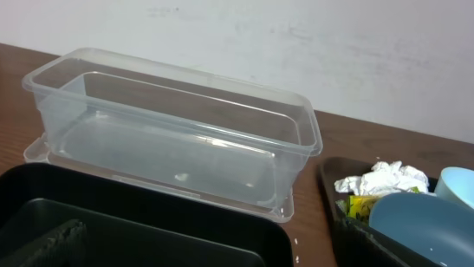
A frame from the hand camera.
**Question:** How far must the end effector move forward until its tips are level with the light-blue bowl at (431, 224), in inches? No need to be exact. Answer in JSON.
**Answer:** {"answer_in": 7}

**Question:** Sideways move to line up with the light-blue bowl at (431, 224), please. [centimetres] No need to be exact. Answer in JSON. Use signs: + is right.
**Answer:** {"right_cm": 26}

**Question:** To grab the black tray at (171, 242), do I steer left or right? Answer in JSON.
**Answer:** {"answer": "left"}

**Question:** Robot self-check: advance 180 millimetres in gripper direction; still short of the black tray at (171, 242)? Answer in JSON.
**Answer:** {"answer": false}

